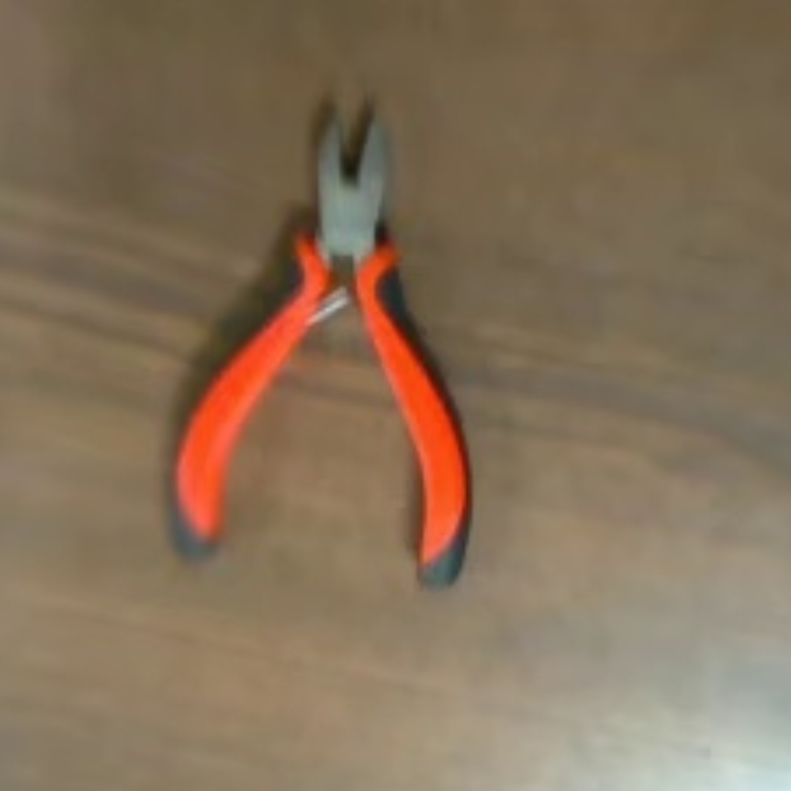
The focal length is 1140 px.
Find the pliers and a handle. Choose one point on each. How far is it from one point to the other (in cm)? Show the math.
Pliers: pixel (351, 239), depth ≈ 25.9 cm
Handle: pixel (421, 393), depth ≈ 26.5 cm
Gap across the image ≈ 3.8 cm
Depth gap = 26.5 - 25.9 = 0.6 cm
Total distance = √(gap across the image² + depth gap²) = √(3.8² + 0.6²) = 3.8 cm
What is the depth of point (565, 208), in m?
0.266
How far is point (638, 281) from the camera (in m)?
0.270
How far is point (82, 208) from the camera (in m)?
0.268
